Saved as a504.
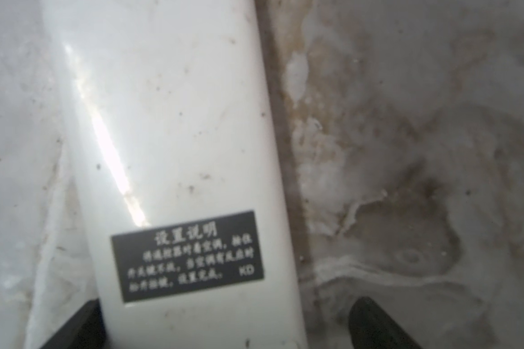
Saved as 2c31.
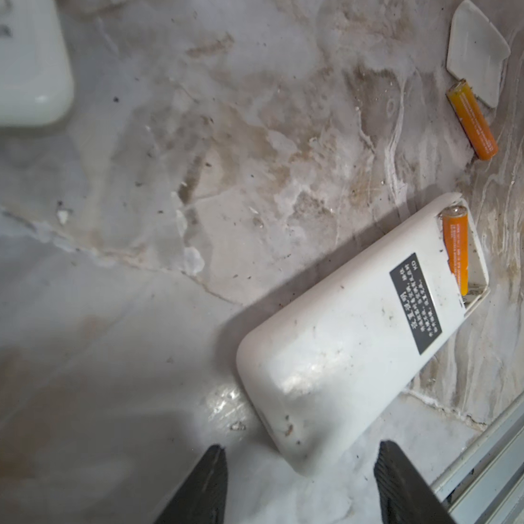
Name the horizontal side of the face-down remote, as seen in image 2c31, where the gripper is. left
